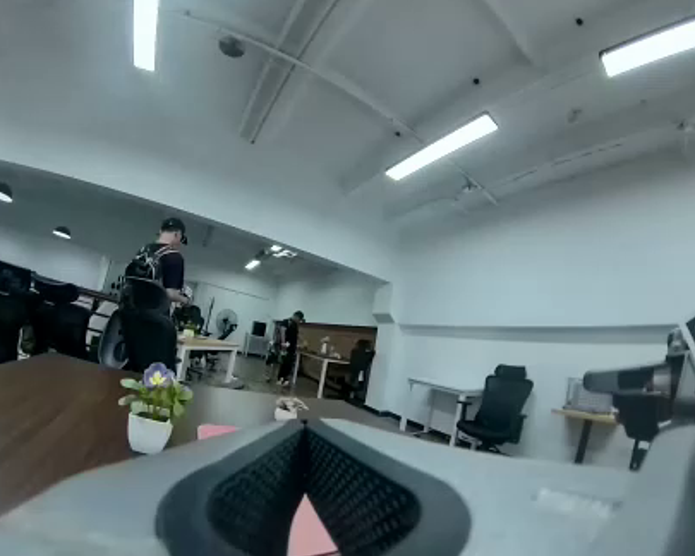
Find the distance between the surface at column 457, row 189 and the camera. [feet] A rough figure will do.
11 feet
Please report the distance between the lens and the surface at column 529, row 234. [feet] A rough figure will do.
9 feet
In terms of depth, which comes first from the camera: the surface at column 440, row 217 or the surface at column 368, row 311?
The surface at column 440, row 217
Work out how far the surface at column 381, row 292 is from the camera's viewpoint. [feet] A rough figure will do.
14 feet
7 feet — is the surface at column 471, row 215 closer than that to the camera? True or false?
False
Based on this photo, what's the distance between the surface at column 529, row 234 and the surface at column 471, row 215, in feet? A rough figure will do.
3 feet
At what distance from the camera does the surface at column 167, row 313 appear, in feet? A rough figure will do.
3 feet
Give an estimate of the distance between the surface at column 368, row 311 and the surface at column 457, row 189. [feet] A rough figure will do.
8 feet
